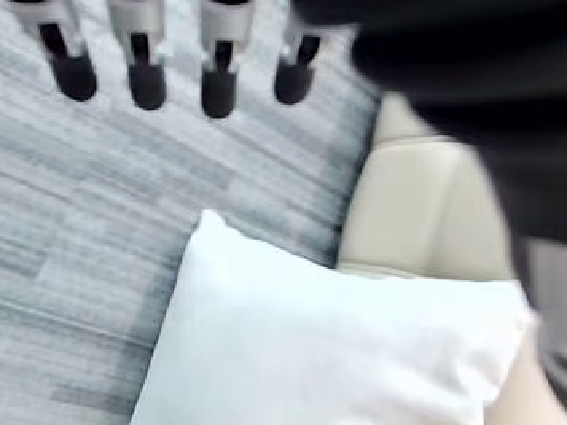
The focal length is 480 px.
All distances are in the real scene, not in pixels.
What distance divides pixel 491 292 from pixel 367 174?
0.30 meters

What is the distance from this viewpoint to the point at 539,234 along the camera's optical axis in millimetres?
123

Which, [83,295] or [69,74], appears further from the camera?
[83,295]

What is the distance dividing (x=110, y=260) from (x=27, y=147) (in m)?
0.16

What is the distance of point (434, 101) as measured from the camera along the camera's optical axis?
0.10 metres

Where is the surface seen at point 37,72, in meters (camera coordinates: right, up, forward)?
(-0.278, 0.158, 0.502)

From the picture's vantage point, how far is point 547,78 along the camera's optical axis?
0.09m

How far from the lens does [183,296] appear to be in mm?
555

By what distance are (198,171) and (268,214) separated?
12.9cm

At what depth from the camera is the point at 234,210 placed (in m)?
0.67

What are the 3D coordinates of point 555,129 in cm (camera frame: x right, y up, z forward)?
(5.1, 1.6, 10.0)

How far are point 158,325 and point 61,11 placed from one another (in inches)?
21.29

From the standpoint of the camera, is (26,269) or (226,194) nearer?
(26,269)

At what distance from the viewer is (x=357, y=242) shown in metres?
0.70

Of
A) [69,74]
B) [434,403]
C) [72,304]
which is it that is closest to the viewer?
[69,74]

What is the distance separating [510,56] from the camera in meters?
0.09

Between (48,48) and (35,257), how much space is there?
44.7 centimetres

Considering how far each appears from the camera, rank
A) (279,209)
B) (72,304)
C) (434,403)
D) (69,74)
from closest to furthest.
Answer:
(69,74) → (434,403) → (72,304) → (279,209)

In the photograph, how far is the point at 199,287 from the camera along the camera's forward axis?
1.796ft

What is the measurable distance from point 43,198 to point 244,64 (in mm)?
327

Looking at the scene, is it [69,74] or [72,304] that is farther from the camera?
[72,304]

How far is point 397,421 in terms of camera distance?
16.17 inches

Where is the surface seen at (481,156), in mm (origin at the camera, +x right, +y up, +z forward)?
(42, 12, 111)
